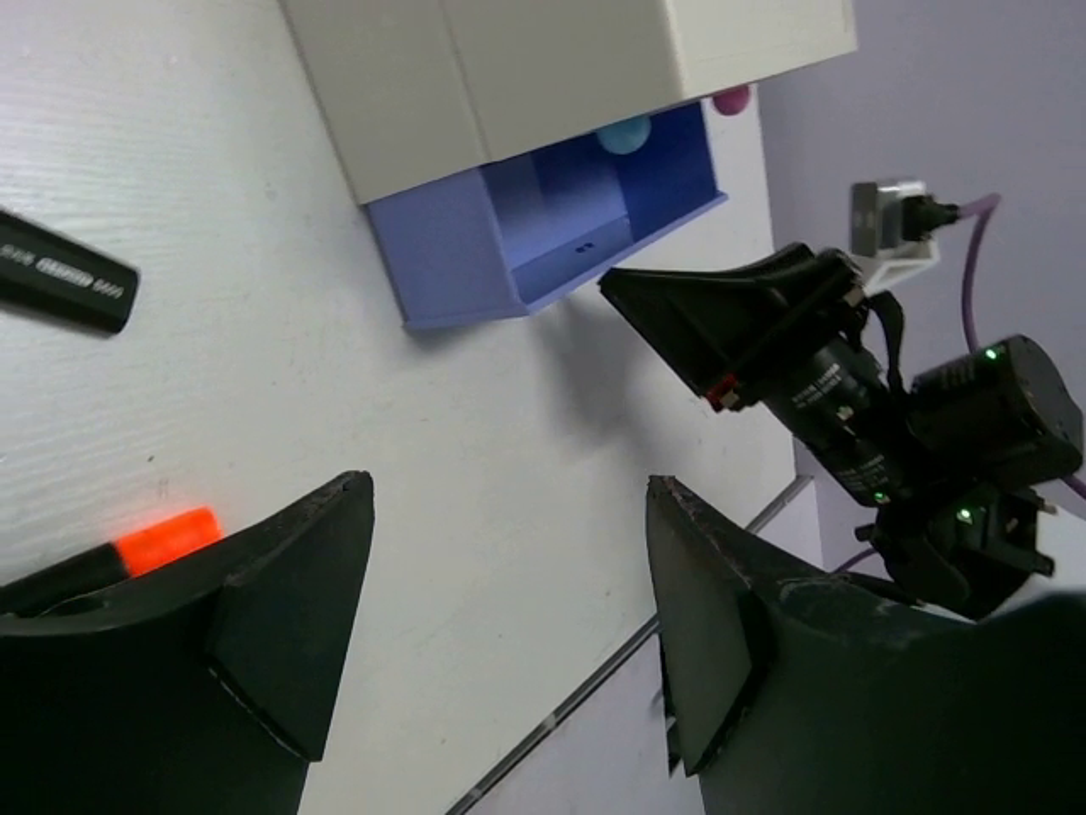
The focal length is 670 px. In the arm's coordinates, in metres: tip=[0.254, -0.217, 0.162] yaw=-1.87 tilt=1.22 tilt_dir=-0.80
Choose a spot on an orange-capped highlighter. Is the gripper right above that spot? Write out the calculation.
Orange-capped highlighter: pixel (160, 544)
Spot straight below the gripper: (189, 480)
Gap right in the picture ~ -0.014 m
Gap up in the picture ~ -0.021 m
Picture right, in the arm's axes = (cos(yaw), sin(yaw)) = (cos(-1.87), sin(-1.87)) = (-0.295, -0.956)
Picture up, in the arm's axes = (-sin(yaw), cos(yaw)) = (0.956, -0.295)
Move = gap right * picture right + gap up * picture up = -0.014 * (-0.295, -0.956) + (-0.021) * (0.956, -0.295) = (-0.016, 0.020) m
Goal = tip + move = (0.254, -0.217) + (-0.016, 0.020) = (0.238, -0.197) m
Distance to move = sqrt((-0.016)**2 + 0.020**2) = 0.026 m
Lined up (within 0.02 m)? 0.026 >= 0.02, so no
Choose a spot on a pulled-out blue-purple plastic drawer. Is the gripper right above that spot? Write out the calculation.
Pulled-out blue-purple plastic drawer: pixel (492, 241)
Spot straight below the gripper: (189, 480)
Gap right in the picture ~ 0.081 m
Gap up in the picture ~ 0.095 m
Picture right, in the arm's axes = (cos(yaw), sin(yaw)) = (cos(-1.87), sin(-1.87)) = (-0.295, -0.956)
Picture up, in the arm's axes = (-sin(yaw), cos(yaw)) = (0.956, -0.295)
Move = gap right * picture right + gap up * picture up = 0.081 * (-0.295, -0.956) + 0.095 * (0.956, -0.295) = (0.067, -0.105) m
Goal = tip + move = (0.254, -0.217) + (0.067, -0.105) = (0.321, -0.322) m
Distance to move = sqrt(0.067**2 + (-0.105)**2) = 0.125 m
Lined up (within 0.02 m)? 0.125 >= 0.02, so no
